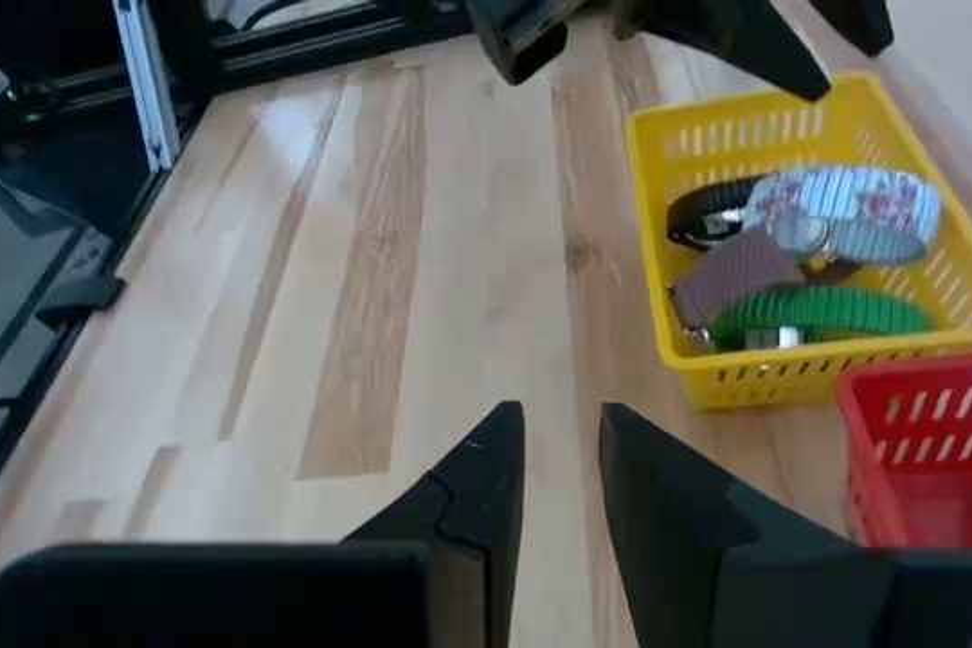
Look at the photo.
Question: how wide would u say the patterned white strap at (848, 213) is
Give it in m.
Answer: Around 0.032 metres across.

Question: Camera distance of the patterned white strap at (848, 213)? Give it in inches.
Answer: Around 7.9 inches.

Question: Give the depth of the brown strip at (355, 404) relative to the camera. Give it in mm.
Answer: 292 millimetres from the camera.

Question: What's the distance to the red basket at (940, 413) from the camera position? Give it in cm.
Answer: About 19.0 centimetres.

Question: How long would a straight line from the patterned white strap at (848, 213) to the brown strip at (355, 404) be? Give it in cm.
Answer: ~22.8 centimetres

